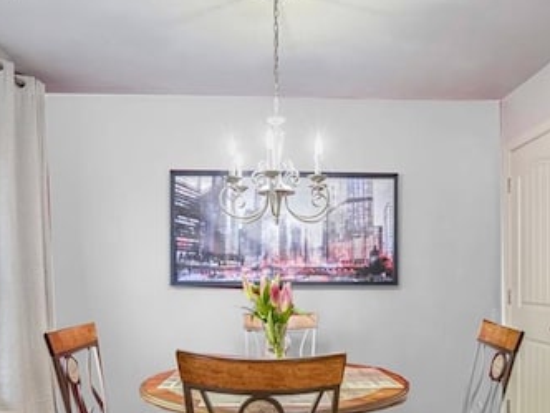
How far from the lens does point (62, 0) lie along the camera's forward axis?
2654 millimetres

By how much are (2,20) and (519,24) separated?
2.44 meters

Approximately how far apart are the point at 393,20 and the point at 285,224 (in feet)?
5.03

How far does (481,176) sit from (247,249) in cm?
168

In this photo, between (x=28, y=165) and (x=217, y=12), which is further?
(x=28, y=165)

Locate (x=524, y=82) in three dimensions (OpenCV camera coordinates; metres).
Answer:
(1.54, -0.76, 3.59)

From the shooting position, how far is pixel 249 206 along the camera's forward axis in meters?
3.90

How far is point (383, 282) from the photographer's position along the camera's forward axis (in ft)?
12.6

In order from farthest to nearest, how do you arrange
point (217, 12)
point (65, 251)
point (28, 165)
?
point (65, 251) > point (28, 165) > point (217, 12)

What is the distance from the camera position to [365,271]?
12.6 feet

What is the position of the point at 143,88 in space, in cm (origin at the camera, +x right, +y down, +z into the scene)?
(-84, -74, 384)

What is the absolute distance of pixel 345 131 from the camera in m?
3.98

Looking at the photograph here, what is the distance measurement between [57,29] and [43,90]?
28.1 inches

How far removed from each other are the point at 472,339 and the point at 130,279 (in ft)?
7.70

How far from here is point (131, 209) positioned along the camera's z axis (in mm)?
3902

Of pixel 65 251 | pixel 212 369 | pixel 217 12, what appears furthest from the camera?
pixel 65 251

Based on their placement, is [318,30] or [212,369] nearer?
[212,369]

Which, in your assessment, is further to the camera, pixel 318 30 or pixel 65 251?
pixel 65 251

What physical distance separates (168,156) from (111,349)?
4.35 feet

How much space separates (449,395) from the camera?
3.76 metres

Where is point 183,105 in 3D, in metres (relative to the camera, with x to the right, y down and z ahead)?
(-0.61, -0.66, 3.99)

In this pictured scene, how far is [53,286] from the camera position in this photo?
3684 millimetres

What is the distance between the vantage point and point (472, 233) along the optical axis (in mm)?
3908
